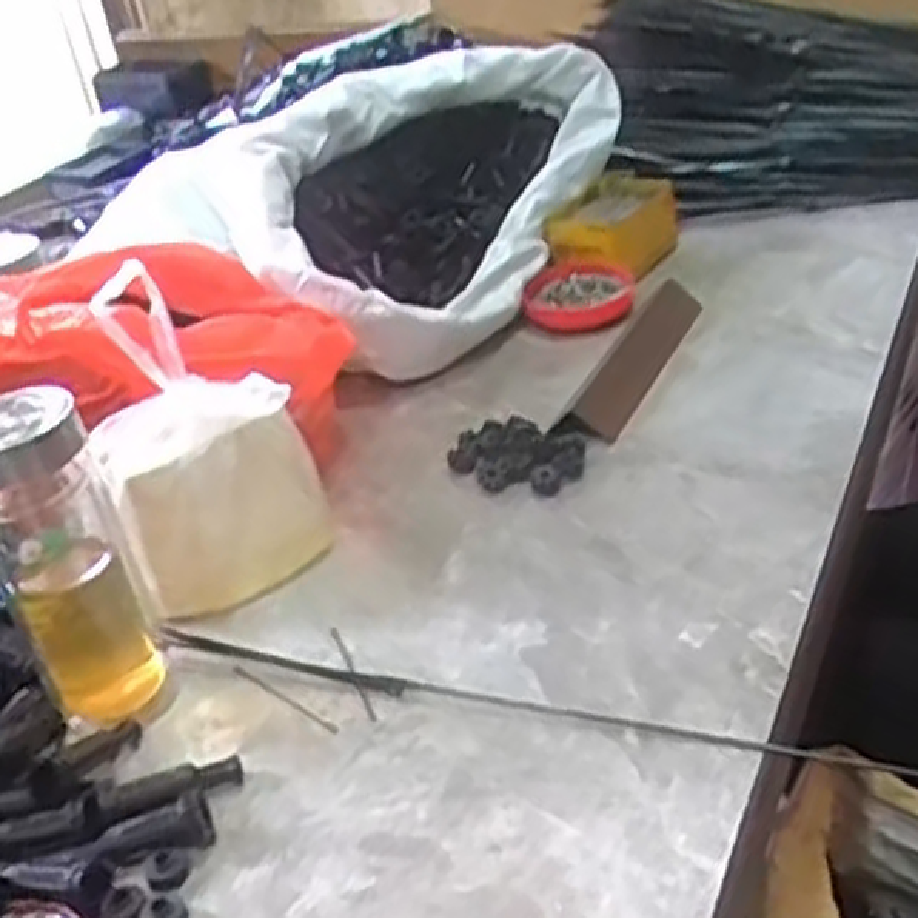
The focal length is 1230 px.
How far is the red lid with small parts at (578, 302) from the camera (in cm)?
99.8
